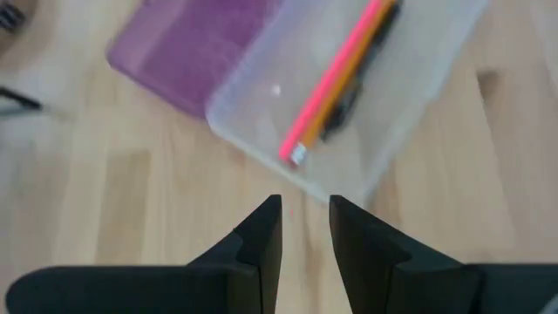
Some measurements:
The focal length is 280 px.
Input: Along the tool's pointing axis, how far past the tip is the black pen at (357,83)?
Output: Around 13.3 cm
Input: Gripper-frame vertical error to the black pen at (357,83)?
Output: 3.6 cm up
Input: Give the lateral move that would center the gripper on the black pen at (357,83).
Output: 4.9 cm right
